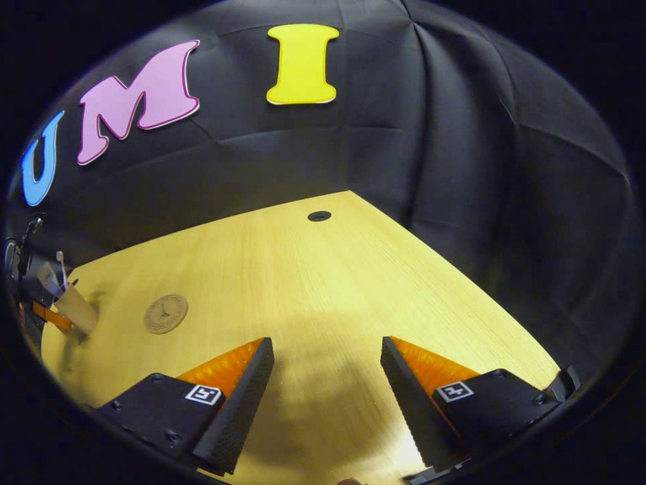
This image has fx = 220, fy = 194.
The point at (265, 110) lies at roughly 40 cm from the camera.
Between the point at (447, 246) and the point at (307, 356), the greater distance from the camera belongs to the point at (447, 246).
Of the point at (301, 104) and the point at (164, 347), the more distant from the viewpoint is the point at (301, 104).
